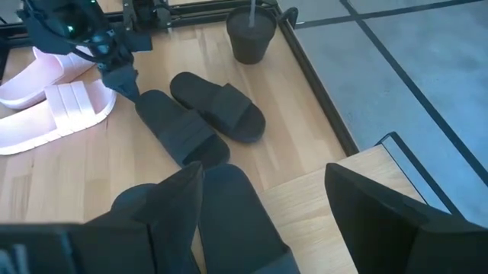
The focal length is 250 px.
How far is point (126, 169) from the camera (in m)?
0.48
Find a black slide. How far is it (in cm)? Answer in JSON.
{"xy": [227, 109], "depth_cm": 50.8}
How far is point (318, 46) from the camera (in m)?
2.03
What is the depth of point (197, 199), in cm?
9.6
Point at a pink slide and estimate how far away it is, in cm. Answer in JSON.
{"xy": [77, 106], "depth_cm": 49.6}
